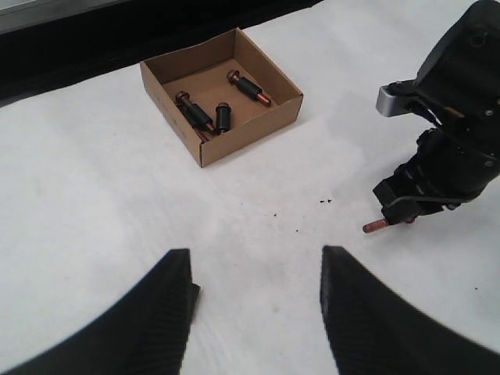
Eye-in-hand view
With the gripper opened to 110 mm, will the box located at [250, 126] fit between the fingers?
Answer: no
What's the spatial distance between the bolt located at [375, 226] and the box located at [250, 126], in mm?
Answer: 179 mm
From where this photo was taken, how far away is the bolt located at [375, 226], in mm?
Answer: 416 mm
